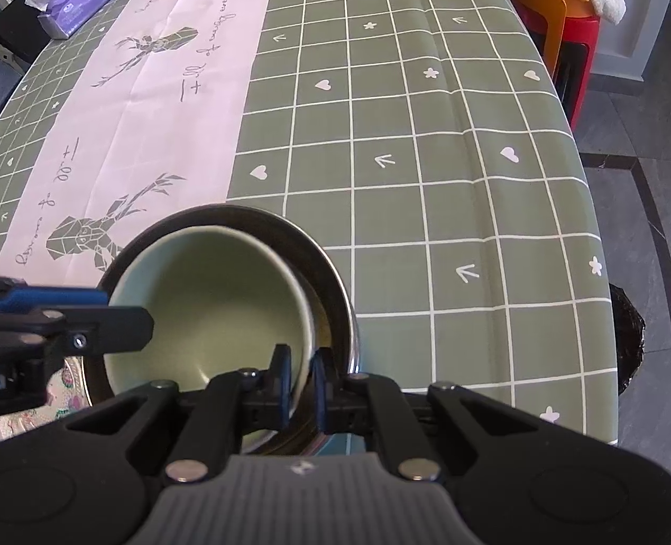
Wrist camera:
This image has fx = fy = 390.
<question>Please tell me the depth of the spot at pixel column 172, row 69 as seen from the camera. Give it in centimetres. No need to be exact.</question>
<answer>Around 39 cm</answer>
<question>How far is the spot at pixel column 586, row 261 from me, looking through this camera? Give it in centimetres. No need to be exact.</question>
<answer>Around 23 cm</answer>
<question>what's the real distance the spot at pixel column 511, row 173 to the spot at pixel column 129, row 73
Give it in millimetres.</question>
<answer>Around 453 mm</answer>
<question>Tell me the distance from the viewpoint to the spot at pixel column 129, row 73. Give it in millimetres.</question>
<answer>Around 409 mm</answer>
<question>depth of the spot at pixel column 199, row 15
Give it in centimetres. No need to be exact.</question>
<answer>Around 43 cm</answer>
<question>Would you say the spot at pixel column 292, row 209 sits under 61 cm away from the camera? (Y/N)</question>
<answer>Y</answer>
